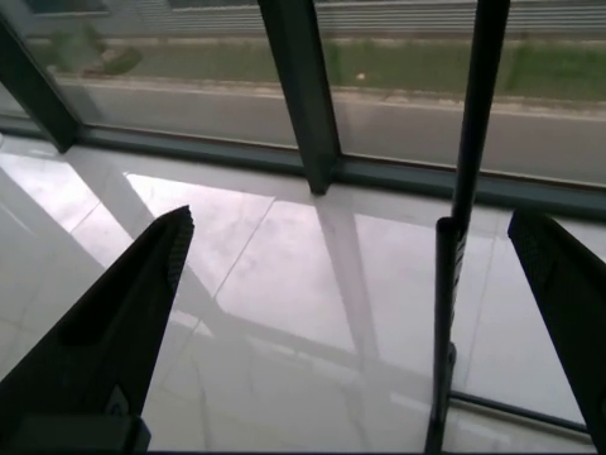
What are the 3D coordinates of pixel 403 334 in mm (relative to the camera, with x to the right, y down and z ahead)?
(285, 304, 1159)

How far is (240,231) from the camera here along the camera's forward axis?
1521 mm

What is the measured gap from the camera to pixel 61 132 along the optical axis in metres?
2.105

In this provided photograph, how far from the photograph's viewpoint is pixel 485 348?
1.095 meters

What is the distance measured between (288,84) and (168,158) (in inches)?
35.34

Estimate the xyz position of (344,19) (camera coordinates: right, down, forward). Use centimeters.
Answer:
(12.1, -60.5, 119.9)

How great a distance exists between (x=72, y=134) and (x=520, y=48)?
2.071m

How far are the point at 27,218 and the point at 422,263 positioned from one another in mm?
1659

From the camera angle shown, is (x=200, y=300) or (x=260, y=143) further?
(x=260, y=143)

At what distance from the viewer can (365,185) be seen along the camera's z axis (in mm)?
1554

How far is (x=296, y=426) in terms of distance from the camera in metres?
1.043

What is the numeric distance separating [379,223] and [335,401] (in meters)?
0.618

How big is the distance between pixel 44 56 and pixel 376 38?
1516 millimetres

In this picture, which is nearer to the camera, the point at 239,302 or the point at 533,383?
the point at 533,383

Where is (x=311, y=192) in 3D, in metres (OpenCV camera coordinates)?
(0.033, -0.130, 1.571)

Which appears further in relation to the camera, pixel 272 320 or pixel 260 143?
pixel 260 143

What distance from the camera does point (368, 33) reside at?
120.2 centimetres

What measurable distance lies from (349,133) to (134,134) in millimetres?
1095

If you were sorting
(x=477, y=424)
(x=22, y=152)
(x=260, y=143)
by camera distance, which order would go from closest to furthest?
(x=477, y=424) < (x=260, y=143) < (x=22, y=152)

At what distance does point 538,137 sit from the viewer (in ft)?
4.078

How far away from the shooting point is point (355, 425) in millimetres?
1024

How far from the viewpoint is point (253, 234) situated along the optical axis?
150.0cm

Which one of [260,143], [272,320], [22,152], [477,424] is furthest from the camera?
[22,152]
